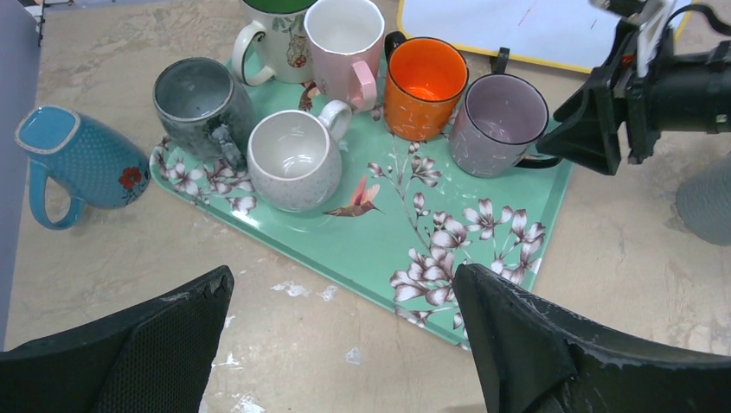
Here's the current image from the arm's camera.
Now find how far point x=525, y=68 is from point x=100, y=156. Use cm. Best guess: 52.7 centimetres.
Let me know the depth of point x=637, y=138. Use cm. Roughly 28.9 centimetres from the viewpoint.
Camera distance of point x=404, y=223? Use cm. It's about 42.3 centimetres away.
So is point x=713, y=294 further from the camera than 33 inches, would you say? no
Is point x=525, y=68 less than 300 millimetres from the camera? no
